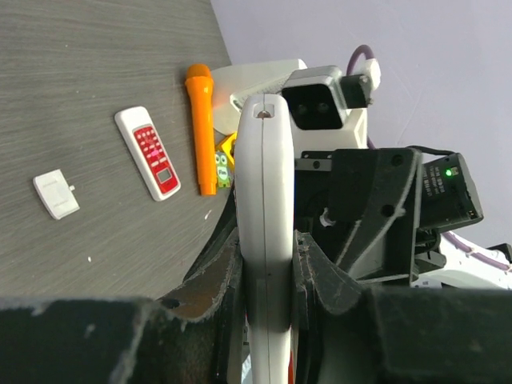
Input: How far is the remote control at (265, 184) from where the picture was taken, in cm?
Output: around 9.8 centimetres
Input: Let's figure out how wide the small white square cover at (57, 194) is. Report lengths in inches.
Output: around 1.4 inches
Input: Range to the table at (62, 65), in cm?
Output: around 41.0 centimetres
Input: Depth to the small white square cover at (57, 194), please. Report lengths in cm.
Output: around 37.1 centimetres
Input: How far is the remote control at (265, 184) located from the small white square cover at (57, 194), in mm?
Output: around 362 millimetres
